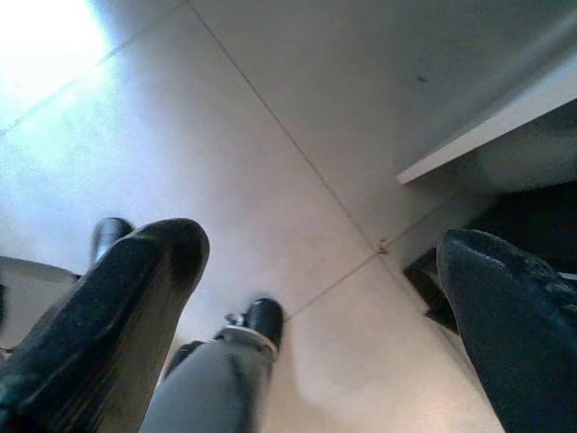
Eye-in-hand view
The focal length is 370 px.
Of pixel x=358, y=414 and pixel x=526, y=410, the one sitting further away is pixel x=358, y=414.
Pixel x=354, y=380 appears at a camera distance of 0.619 meters.
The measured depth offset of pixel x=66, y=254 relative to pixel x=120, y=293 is 0.560 meters.
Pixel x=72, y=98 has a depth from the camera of 0.635 meters.
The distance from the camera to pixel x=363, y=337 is 0.624 meters.
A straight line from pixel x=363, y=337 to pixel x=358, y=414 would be 0.131 meters long.
